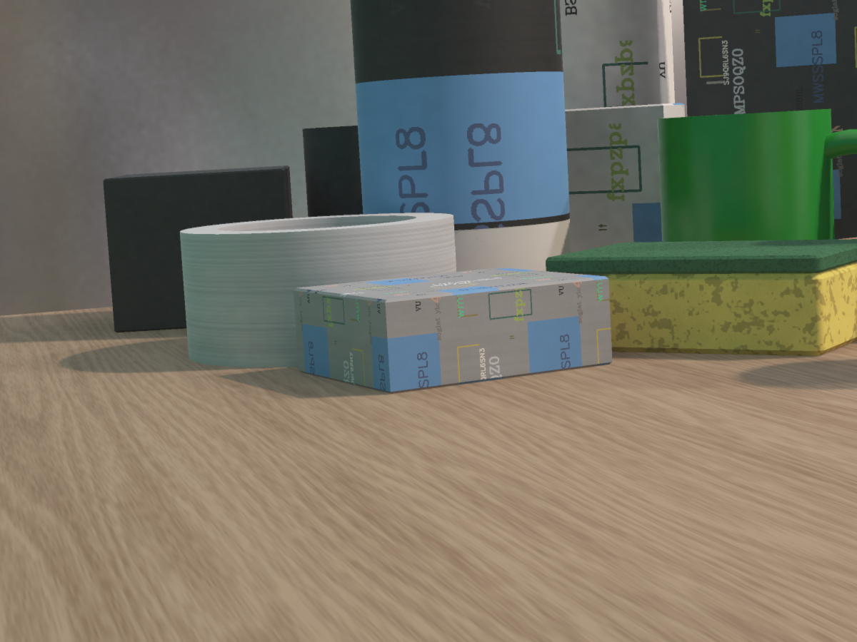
- how far away is the box located at (x=453, y=327) from the camera in this shot
[m]
- about 0.551 metres
- What distance is the sponge located at (x=726, y=294) from the camera at? [m]
- about 0.585 metres
- What's the difference between how far point (x=121, y=436) is and how far point (x=473, y=613) is from the camera? [m]
- about 0.198 metres
- delta depth point (x=564, y=13) vs point (x=450, y=123)? [m]
- about 0.161 metres
- Is point (x=332, y=304) nearer to the point the photo was taken from than point (x=545, y=182)?
- yep
- Camera-to-point (x=455, y=310) range? [m]
- about 0.551 metres
- Quick check: how far is the sponge located at (x=726, y=294) from the box located at (x=453, y=327)? [m]
- about 0.099 metres
